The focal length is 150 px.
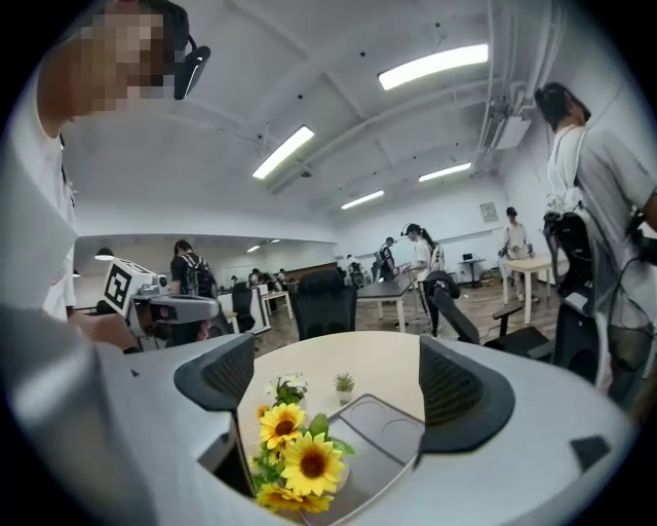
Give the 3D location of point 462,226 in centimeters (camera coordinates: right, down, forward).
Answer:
(395.7, -101.9, 371.2)

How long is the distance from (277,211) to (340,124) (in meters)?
2.761

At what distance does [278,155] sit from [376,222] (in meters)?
4.234

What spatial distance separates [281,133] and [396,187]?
3.770m

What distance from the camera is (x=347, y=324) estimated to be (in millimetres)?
1104

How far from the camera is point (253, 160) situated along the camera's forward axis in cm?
281.9

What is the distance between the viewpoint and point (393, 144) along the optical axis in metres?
2.807

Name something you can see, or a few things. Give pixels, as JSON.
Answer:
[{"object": "tray", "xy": [386, 436]}, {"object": "sunflowers", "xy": [297, 452]}]

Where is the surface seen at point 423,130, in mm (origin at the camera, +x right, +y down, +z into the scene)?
(1942, -2676, 2335)

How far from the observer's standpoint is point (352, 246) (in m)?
6.091

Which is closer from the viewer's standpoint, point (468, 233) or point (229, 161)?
point (229, 161)

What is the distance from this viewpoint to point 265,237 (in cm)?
385.7

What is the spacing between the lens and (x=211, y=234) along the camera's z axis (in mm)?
2818

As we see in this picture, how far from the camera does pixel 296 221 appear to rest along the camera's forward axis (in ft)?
15.542

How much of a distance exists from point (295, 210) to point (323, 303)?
13.844 ft

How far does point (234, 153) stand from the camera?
248.7 centimetres

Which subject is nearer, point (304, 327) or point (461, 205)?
point (304, 327)

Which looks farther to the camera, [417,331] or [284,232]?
[284,232]
